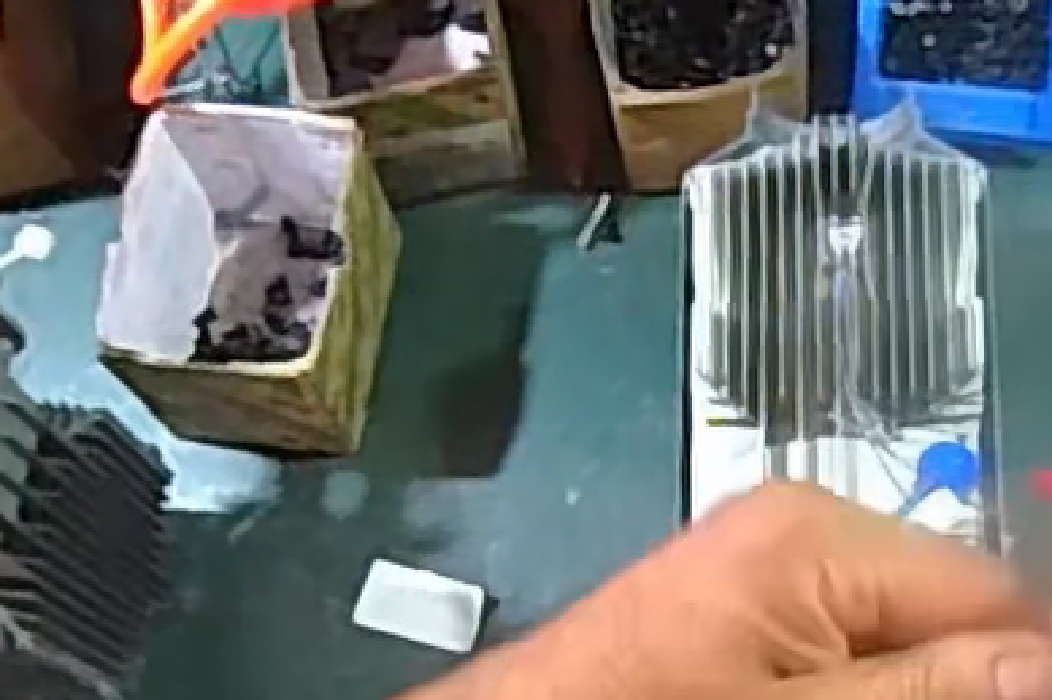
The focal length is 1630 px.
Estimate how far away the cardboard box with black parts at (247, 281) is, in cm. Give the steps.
Endpoints: (250, 105), (250, 454)
True size ≈ 17.9 cm
Size in the image = 454 - 105 = 349 px
Depth = focal length * true size / size in the image = 1630 * 17.9 / 349 = 83.6 cm
